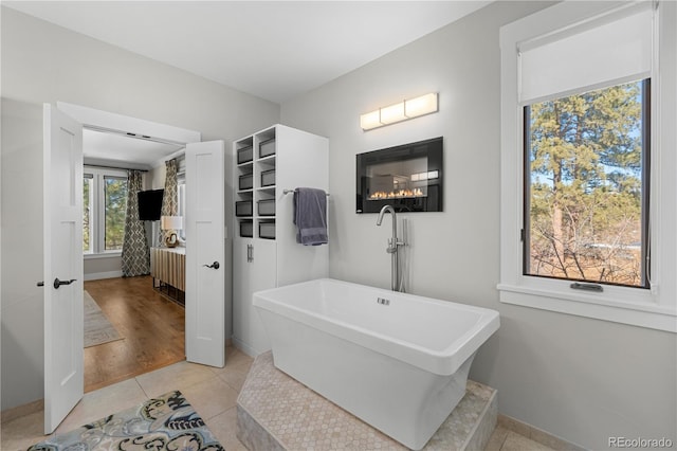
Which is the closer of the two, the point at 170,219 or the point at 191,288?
the point at 191,288

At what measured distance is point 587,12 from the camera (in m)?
1.59

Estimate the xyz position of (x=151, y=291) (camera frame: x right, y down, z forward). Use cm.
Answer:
(-341, 121, 538)

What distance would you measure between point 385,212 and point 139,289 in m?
5.24

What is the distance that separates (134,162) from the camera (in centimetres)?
640

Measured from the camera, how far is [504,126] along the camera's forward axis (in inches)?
73.6

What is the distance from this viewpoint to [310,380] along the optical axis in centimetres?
183

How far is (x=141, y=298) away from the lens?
489cm

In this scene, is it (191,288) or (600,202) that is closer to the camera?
(600,202)

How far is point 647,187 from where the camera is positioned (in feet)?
4.96

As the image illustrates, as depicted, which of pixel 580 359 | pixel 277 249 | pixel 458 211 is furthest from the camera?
pixel 277 249

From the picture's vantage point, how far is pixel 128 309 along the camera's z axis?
4.25 meters

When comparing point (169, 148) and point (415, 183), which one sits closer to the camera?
point (415, 183)

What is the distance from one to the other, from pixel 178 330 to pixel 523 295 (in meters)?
3.58

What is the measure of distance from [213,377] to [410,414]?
1844mm

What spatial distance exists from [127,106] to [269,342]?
7.71ft

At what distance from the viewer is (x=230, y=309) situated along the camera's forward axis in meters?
3.13

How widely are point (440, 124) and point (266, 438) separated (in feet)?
7.51

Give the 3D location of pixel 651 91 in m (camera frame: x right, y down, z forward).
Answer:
(1.56, -0.67, 1.46)

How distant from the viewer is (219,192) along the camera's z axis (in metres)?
2.67

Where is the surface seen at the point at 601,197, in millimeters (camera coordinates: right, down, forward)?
(1485, -158, 1660)

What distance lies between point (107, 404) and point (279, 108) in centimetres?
325

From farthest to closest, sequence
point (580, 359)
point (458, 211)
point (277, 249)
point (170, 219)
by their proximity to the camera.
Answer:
1. point (170, 219)
2. point (277, 249)
3. point (458, 211)
4. point (580, 359)
